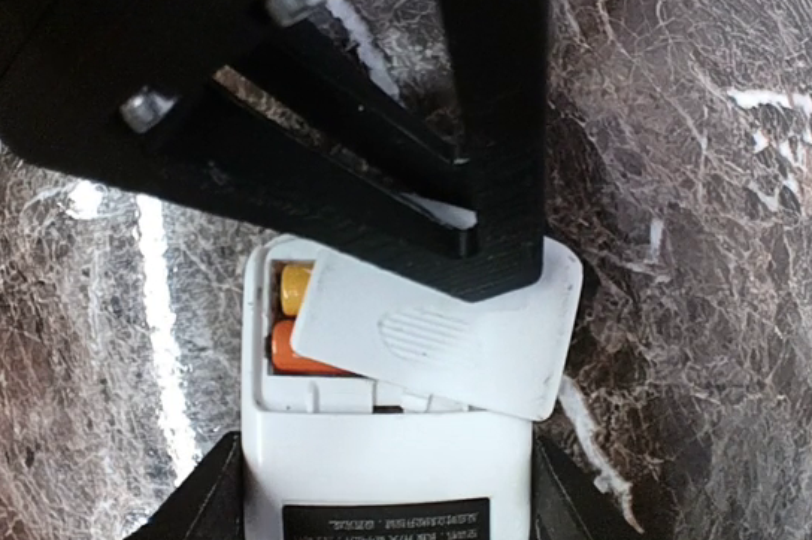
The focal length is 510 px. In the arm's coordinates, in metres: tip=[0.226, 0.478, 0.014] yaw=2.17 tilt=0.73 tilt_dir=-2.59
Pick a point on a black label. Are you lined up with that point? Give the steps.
Black label: pixel (441, 530)
Going straight down, the gripper lands at: (391, 462)
Gap right in the image: about 0.008 m
Gap up in the image: about -0.009 m
Image right, in the arm's axes = (cos(yaw), sin(yaw)) = (cos(2.17), sin(2.17)) = (-0.564, 0.826)
Image up, in the arm's axes = (-sin(yaw), cos(yaw)) = (-0.826, -0.564)
Move = gap right * image right + gap up * image up = 0.008 * (-0.564, 0.826) + (-0.009) * (-0.826, -0.564) = (0.003, 0.012) m
Target = tip + move = (0.226, 0.478) + (0.003, 0.012) = (0.229, 0.490) m
Distance to move = sqrt(0.003^2 + 0.012^2) = 0.012 m
Lined up (within 0.02 m)? 0.012 < 0.02, so yes
